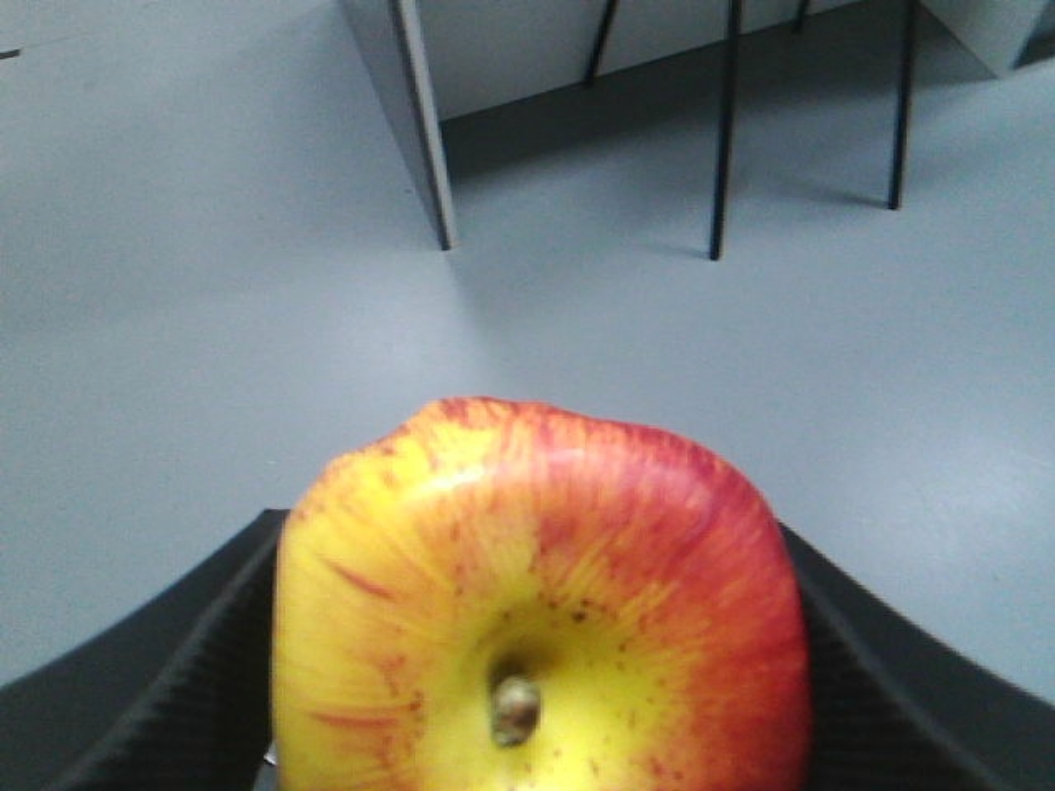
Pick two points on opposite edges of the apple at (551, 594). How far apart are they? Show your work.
Actual size: about 5.7 cm
Edge pixels: (276, 594), (798, 594)
Size in pixels = 798 - 276 = 522 px
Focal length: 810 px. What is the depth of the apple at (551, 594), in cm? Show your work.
Depth = focal length * actual size / size in pixels = 810 * 5.7 / 522 = 8.8 cm
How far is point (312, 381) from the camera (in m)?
1.363
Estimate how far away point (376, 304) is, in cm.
143.8
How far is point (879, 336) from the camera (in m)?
1.369
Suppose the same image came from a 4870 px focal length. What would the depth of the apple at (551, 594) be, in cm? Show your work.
Depth = focal length * actual size / size in pixels = 4870 * 5.7 / 522 = 53.2 cm
